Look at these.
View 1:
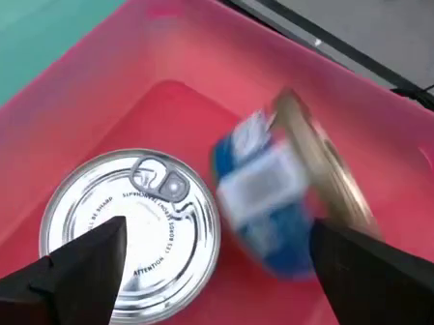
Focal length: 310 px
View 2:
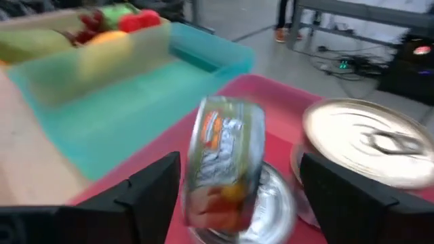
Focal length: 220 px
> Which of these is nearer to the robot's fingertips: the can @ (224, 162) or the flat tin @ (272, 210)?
the can
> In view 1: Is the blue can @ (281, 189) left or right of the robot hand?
right
